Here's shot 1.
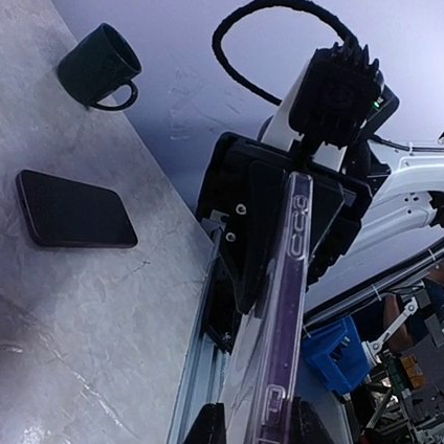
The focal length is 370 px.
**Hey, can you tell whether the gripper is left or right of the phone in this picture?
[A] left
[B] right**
[B]

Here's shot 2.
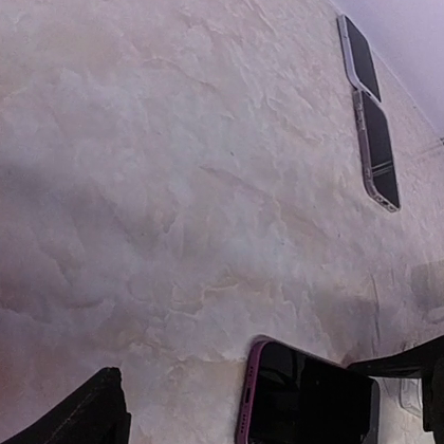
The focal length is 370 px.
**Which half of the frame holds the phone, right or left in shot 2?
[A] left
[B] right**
[B]

